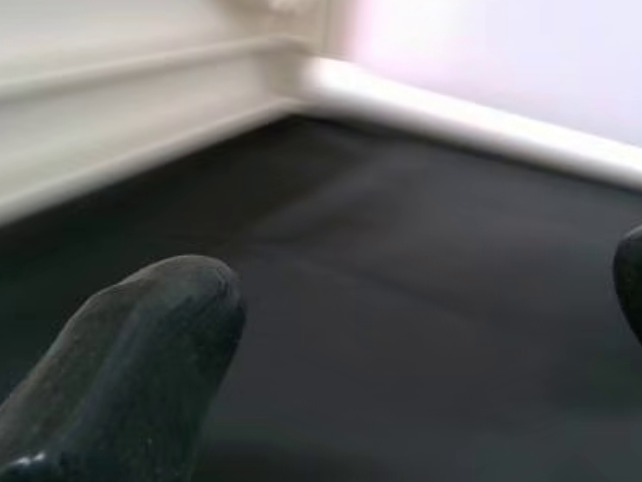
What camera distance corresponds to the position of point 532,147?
457 millimetres

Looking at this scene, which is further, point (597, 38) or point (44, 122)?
point (597, 38)

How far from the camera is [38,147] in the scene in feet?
0.937

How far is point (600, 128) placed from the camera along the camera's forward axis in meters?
0.495

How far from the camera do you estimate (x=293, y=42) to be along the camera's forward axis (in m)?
0.485

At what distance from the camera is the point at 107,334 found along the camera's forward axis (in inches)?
2.85

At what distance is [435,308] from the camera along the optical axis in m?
0.277

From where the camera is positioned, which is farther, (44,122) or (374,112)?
(374,112)

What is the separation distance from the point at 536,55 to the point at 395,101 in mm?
120

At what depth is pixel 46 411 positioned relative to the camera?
0.210ft

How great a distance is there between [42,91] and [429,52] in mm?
338

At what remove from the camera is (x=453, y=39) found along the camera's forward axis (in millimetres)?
518

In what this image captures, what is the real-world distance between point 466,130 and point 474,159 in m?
0.028

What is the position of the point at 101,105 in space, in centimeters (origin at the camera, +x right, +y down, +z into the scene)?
(-10.5, -6.4, 31.3)

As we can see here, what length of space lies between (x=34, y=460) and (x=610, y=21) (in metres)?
0.512

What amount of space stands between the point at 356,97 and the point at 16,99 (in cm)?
28.3

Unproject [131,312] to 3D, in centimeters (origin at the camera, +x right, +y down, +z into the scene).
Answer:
(-2.2, 0.8, 7.6)

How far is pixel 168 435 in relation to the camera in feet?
0.250

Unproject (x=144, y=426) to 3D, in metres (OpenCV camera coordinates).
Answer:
(-0.019, 0.019, 0.071)
